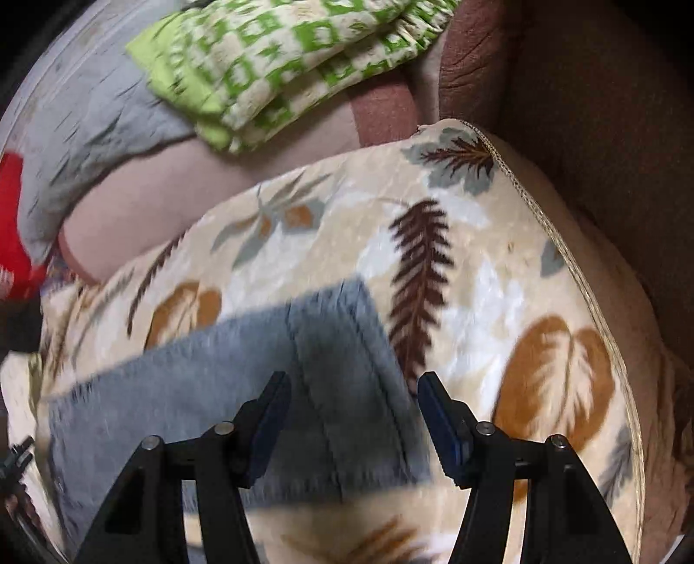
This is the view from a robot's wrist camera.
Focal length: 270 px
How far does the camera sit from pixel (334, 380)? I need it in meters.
0.189 meters
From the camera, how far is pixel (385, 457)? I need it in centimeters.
15.8 centimeters
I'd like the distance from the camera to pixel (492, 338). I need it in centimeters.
18.1 centimeters
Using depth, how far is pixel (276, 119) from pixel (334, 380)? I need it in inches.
11.3 inches
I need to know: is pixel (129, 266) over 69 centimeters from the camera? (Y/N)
N
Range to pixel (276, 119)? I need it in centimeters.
24.9 centimeters
